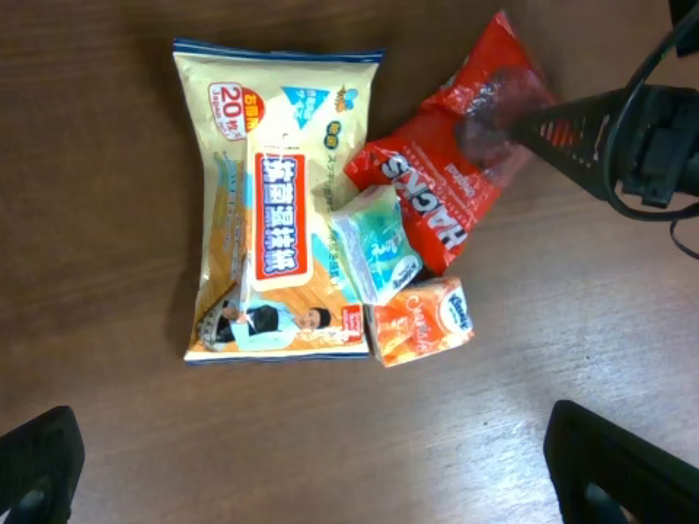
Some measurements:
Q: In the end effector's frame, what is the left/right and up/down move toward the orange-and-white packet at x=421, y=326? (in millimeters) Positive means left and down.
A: (-78, 126)
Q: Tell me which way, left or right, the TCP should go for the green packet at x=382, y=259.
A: right
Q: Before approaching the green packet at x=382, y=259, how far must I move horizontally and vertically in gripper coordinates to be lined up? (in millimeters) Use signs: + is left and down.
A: (-44, 67)
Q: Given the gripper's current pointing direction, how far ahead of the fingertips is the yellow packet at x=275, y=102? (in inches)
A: 9.5
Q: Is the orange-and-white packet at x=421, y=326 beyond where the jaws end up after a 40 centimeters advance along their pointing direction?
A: No
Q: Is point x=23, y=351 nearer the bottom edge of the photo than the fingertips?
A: No
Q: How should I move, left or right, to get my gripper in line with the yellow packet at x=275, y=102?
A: left
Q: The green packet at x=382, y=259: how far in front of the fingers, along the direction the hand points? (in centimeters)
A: 21.9
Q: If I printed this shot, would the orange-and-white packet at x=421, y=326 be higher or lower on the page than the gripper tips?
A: Higher
